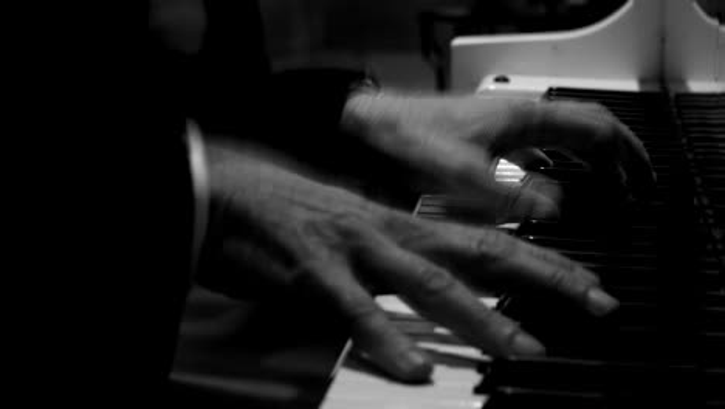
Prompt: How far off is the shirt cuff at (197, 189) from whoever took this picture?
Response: Approx. 73.2cm

